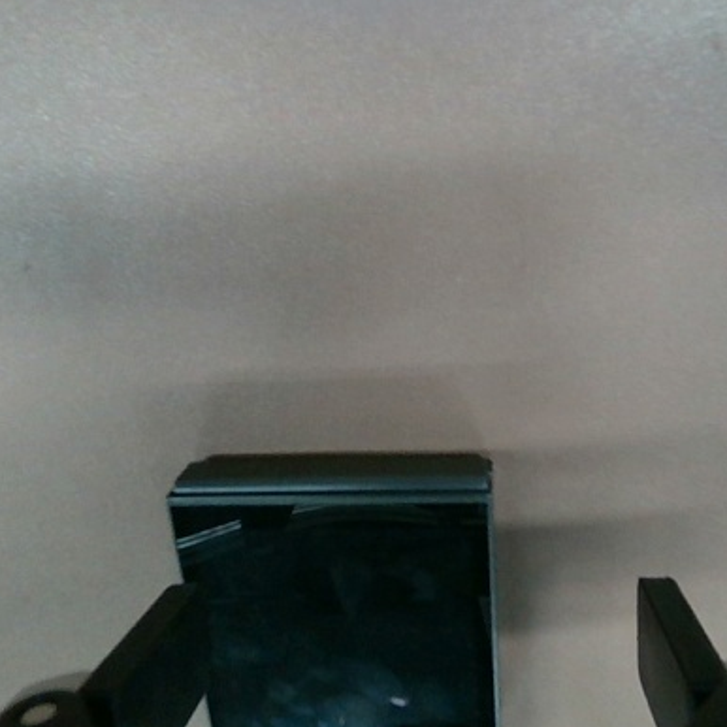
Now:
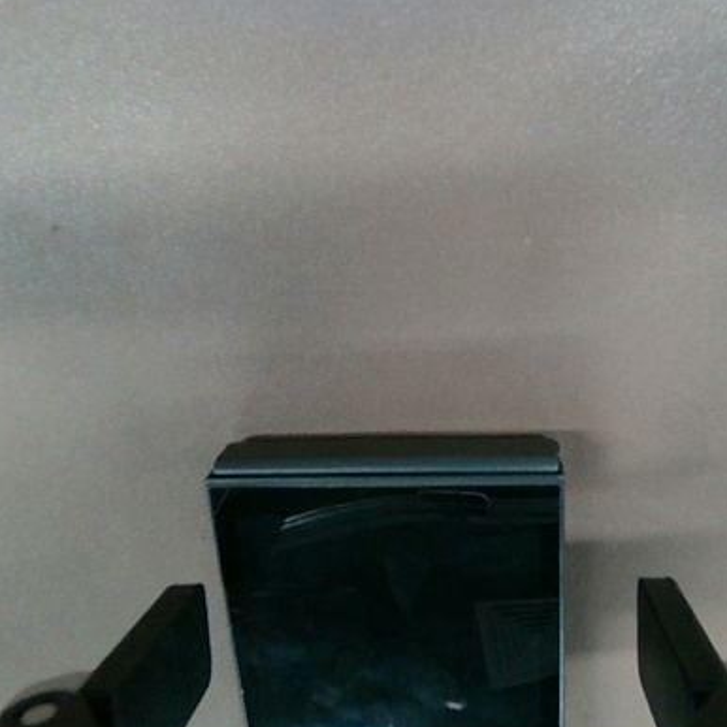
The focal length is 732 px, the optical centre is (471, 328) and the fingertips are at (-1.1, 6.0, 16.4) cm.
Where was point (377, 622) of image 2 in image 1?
[326, 626]
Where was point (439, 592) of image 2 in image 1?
[382, 598]
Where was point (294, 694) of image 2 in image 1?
[252, 691]
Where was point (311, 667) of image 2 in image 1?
[267, 667]
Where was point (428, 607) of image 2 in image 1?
[371, 611]
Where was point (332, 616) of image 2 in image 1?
[284, 621]
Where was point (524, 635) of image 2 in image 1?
[459, 637]
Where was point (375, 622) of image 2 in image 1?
[324, 626]
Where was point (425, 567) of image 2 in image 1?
[369, 575]
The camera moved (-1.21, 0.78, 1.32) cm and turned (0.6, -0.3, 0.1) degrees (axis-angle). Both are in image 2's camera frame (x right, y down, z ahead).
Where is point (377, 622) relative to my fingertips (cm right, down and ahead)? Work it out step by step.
In image 1: (326, 626)
Lens distortion: small
With the camera's turn undone = (326, 626) rotated by (-0.6, 0.3, -0.1) degrees = (330, 635)
Disparity in x = 330 - 377 = -47 px
Pixels from centre = 330 - 471 = -141 px
Depth = (focal length * move right - pixels from centre * move ahead) / disparity = (732 * (-1.21) - (-141) * 1.32) / (-47) = (-885.72 - (-186.12)) / (-47) = -699.6 / (-47) = 14.9 cm
Right of the camera = (x - centre x) * depth / focal length = (377 - 471) * 14.9 / 732 = -1.9 cm
Down from the camera = (y - centre y) * depth / focal length = (622 - 328) * 14.9 / 732 = 6.0 cm
Offset = (right, down, depth) - fingertips = (-1.9, 6.0, 14.9) - (-1.1, 6.0, 16.4) = (-0.8, 0.0, -1.5) cm
Is that point where the fingertips would close? yes
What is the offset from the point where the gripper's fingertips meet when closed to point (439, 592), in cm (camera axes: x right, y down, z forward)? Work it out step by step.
In image 1: (382, 598)
Lens distortion: small
With the camera's turn undone = (382, 598) rotated by (-0.6, 0.3, -0.1) degrees = (386, 607)
Disparity in x = 386 - 439 = -53 px
Pixels from centre = 386 - 471 = -85 px
Depth = (focal length * move right - pixels from centre * move ahead) / disparity = (732 * (-1.21) - (-85) * 1.32) / (-53) = (-885.72 - (-112.2)) / (-53) = -773.52 / (-53) = 14.6 cm
Right of the camera = (x - centre x) * depth / focal length = (439 - 471) * 14.6 / 732 = -0.6 cm
Down from the camera = (y - centre y) * depth / focal length = (592 - 328) * 14.6 / 732 = 5.3 cm
Offset = (right, down, depth) - fingertips = (-0.6, 5.3, 14.6) - (-1.1, 6.0, 16.4) = (0.5, -0.7, -1.8) cm
Is that point where the fingertips would close? yes
